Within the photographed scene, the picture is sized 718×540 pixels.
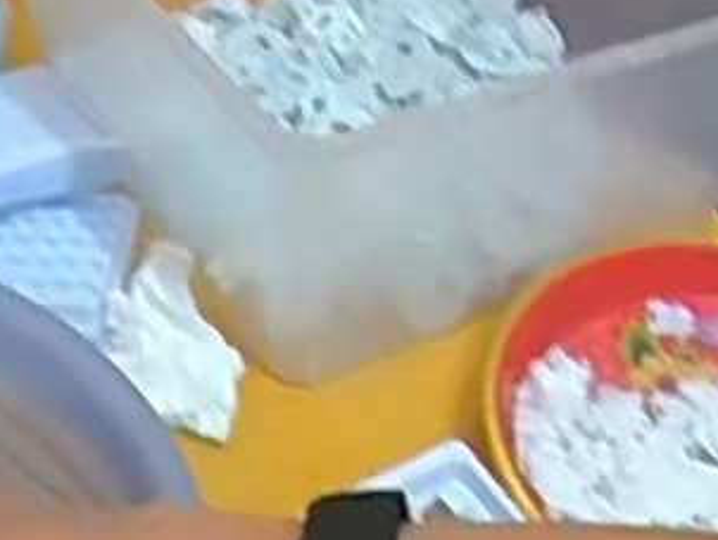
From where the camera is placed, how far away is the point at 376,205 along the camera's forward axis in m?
0.571

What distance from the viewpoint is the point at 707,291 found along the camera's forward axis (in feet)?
2.112

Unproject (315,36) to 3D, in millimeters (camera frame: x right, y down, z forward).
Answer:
(-21, -113, 700)

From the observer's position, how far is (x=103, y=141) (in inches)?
24.94

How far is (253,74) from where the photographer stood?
26.66 inches

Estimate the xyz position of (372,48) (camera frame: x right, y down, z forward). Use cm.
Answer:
(0.6, -10.6, 69.1)

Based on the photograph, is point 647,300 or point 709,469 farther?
point 647,300

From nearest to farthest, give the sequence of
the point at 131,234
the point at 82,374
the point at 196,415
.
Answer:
the point at 82,374
the point at 196,415
the point at 131,234

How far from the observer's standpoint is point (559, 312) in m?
0.625

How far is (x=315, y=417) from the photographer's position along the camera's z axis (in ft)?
1.918

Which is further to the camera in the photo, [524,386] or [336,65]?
[336,65]

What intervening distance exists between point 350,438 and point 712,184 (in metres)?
0.235

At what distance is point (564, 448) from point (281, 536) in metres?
0.246

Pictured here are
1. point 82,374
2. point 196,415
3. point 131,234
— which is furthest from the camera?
point 131,234

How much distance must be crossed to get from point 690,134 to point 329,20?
7.18 inches

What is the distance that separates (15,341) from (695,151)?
1.206ft

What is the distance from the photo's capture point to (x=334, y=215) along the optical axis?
54.9 cm

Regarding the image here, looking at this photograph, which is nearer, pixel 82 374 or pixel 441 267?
pixel 82 374

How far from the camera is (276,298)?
57.0 centimetres

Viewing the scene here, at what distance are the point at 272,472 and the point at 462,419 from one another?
7.8 cm

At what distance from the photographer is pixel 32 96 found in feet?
2.193

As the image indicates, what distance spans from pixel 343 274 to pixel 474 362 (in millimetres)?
65

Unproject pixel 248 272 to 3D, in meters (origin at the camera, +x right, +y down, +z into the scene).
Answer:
(-0.045, 0.001, 0.593)
